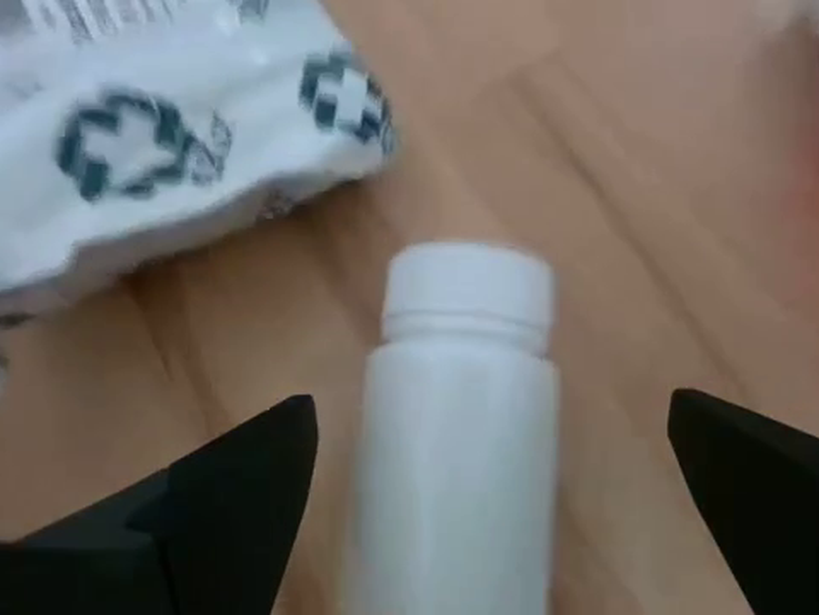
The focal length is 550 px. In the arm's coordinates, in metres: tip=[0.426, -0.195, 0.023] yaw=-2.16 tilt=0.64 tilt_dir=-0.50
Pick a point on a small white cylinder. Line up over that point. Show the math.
Small white cylinder: at (459, 429)
Going straight down, the gripper lands at: (489, 408)
Gap right in the image ≈ -0.005 m
Gap up in the image ≈ -0.006 m
Image right, in the arm's axes = (cos(yaw), sin(yaw)) = (cos(-2.16), sin(-2.16)) = (-0.556, -0.831)
Image up, in the arm's axes = (-sin(yaw), cos(yaw)) = (0.831, -0.556)
Move = gap right × image right + gap up × image up = -0.005 × (-0.556, -0.831) + (-0.006) × (0.831, -0.556) = (-0.002, 0.007) m
New position = tip + move = (0.426, -0.195) + (-0.002, 0.007) = (0.424, -0.188) m
Distance to move = √((-0.002)² + 0.007²) = 0.007 m
Lined up before the move (within 0.02 m)? 0.007 < 0.02, so yes
